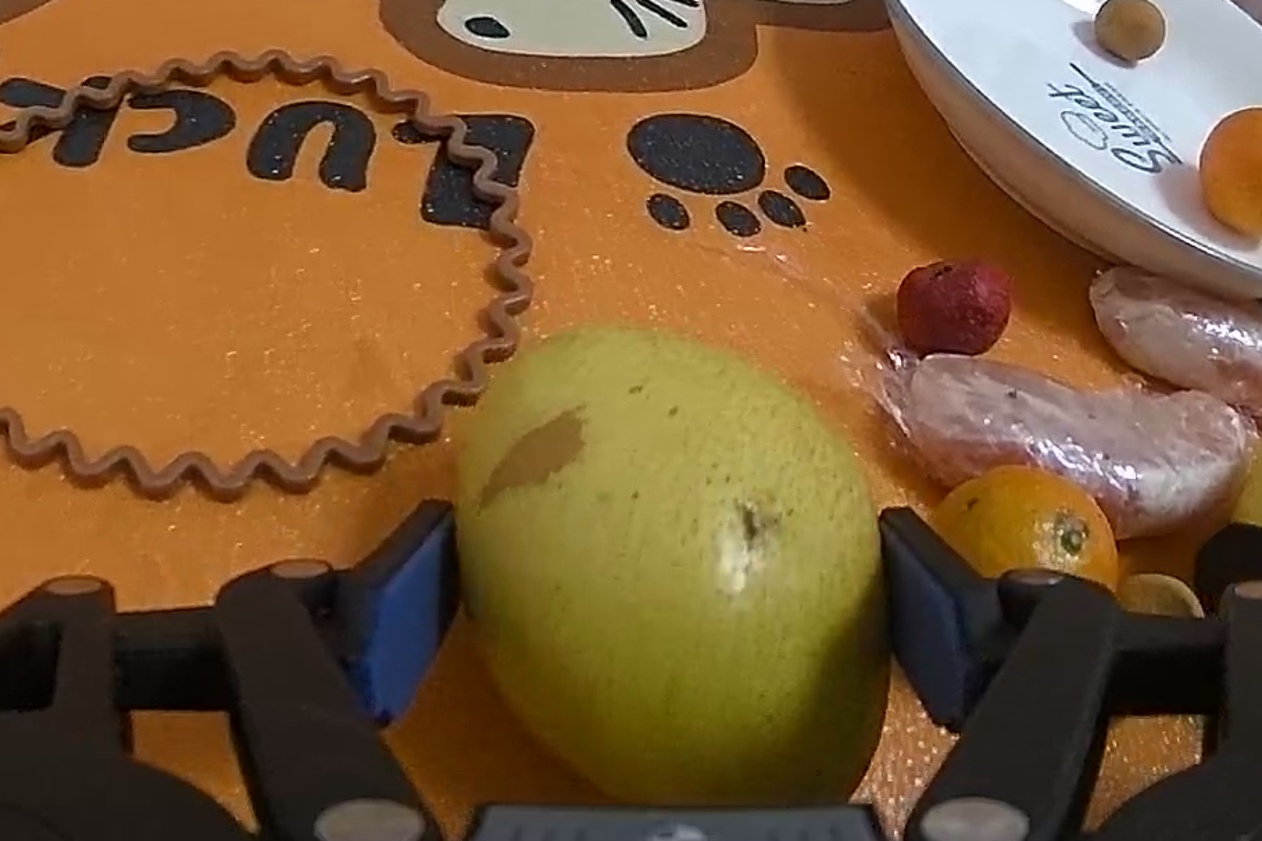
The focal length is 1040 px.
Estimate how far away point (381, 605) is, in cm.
10.8
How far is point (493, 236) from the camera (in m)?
0.229
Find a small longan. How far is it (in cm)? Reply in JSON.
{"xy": [1126, 28], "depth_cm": 36.1}
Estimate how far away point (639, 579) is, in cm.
11.8
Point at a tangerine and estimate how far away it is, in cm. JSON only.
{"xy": [1257, 165], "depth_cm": 29.1}
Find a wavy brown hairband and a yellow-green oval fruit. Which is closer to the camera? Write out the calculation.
Wavy brown hairband: at (501, 322), depth ≈ 21.1 cm
Yellow-green oval fruit: at (671, 572), depth ≈ 11.8 cm
Compare the depths: 11.8 < 21.1
Answer: yellow-green oval fruit
